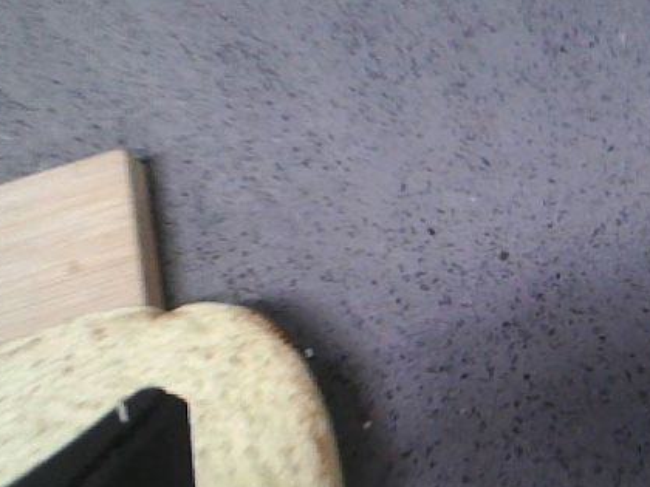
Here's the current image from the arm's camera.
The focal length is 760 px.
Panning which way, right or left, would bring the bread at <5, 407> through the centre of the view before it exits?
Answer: Left.
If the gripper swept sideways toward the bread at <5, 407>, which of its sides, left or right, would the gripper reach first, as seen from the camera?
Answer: Right.
